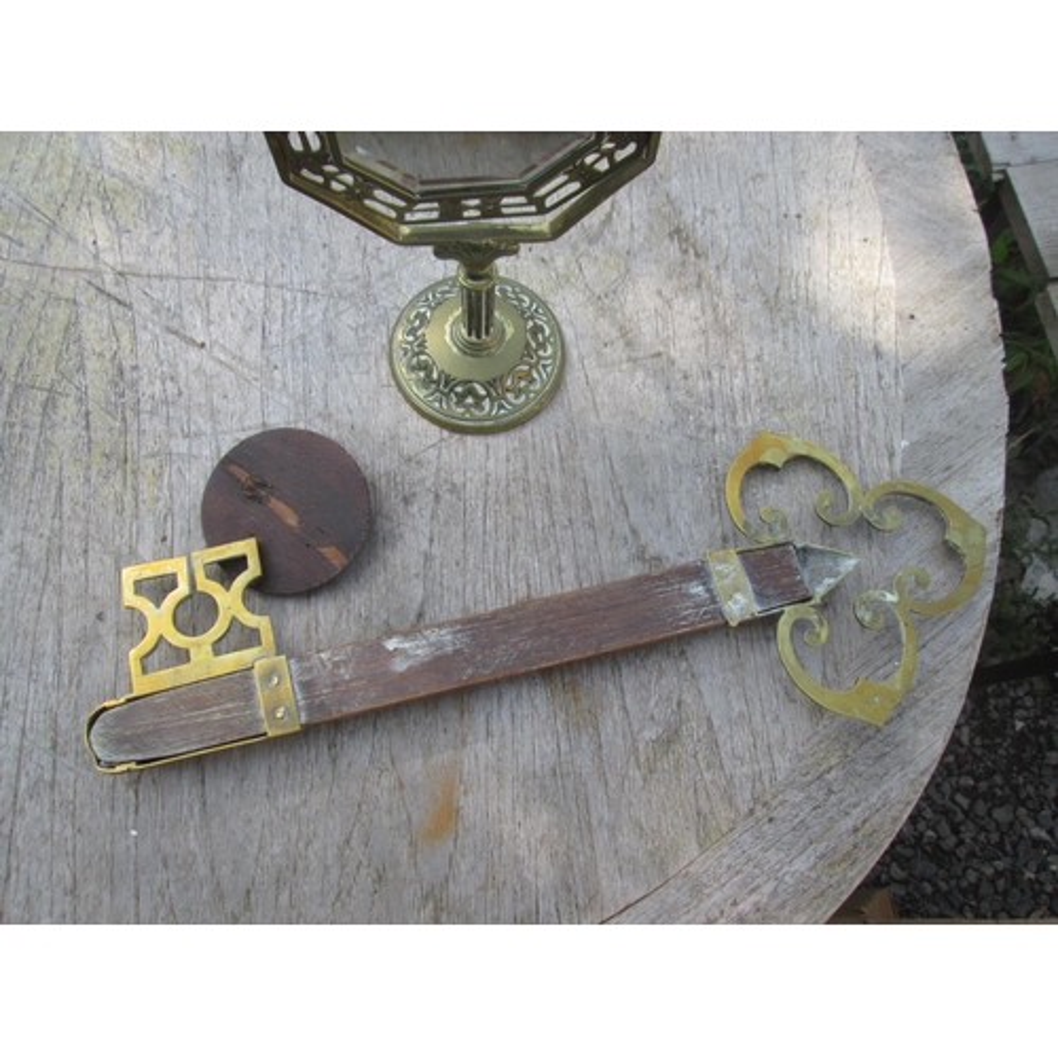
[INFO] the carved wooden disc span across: 0.077m
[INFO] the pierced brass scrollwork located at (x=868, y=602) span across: 0.129m
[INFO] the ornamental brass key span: 0.408m
